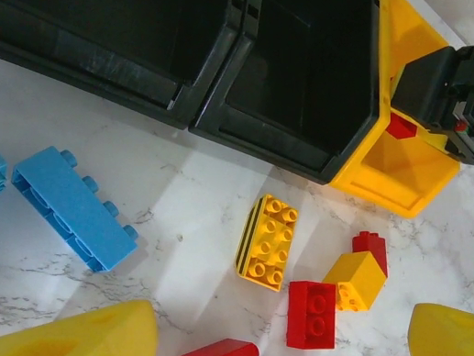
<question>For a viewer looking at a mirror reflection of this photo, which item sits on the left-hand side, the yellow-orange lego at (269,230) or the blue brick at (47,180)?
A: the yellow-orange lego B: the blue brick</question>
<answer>A</answer>
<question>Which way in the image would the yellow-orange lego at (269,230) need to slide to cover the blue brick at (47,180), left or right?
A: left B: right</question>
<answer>A</answer>
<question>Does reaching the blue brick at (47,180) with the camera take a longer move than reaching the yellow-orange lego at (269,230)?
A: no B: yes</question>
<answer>A</answer>
